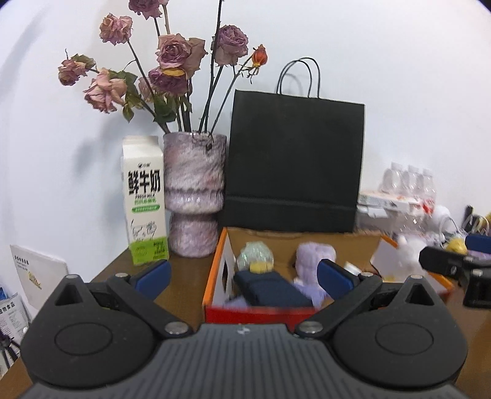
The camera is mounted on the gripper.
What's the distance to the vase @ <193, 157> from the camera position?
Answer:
38 cm
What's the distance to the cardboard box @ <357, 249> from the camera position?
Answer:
42 cm
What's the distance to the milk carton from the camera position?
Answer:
36 cm
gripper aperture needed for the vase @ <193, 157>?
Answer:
11 cm
